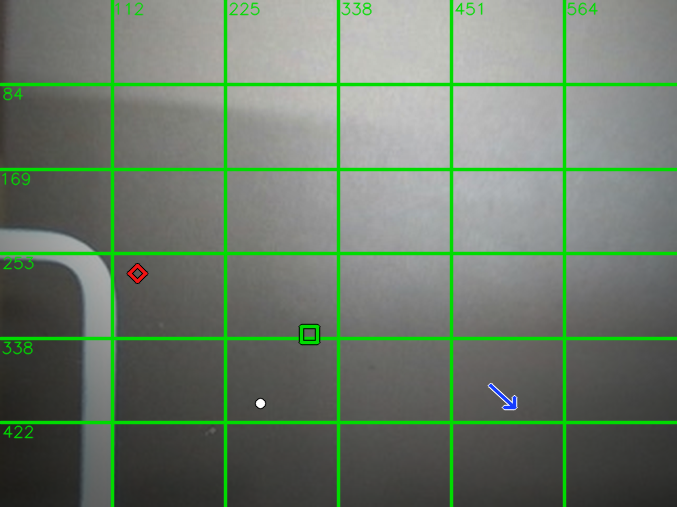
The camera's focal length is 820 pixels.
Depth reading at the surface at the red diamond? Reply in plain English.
The distance between the lens and the surface at the red diamond is 363 mm.
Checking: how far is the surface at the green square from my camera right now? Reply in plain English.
The camera is separated from the surface at the green square by 372 mm.
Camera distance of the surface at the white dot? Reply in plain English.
Measured from the camera, the surface at the white dot is 368 mm away.
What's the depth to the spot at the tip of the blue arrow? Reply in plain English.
Measured from the camera, the spot at the tip of the blue arrow is 385 mm away.
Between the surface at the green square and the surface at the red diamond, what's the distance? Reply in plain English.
The surface at the green square and the surface at the red diamond are 80 mm apart.
